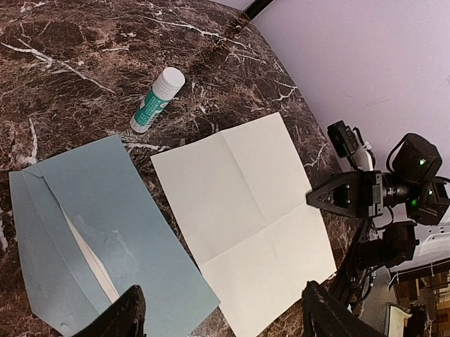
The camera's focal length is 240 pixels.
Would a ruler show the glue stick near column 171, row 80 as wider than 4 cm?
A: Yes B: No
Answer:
B: No
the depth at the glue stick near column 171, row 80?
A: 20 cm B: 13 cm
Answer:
A: 20 cm
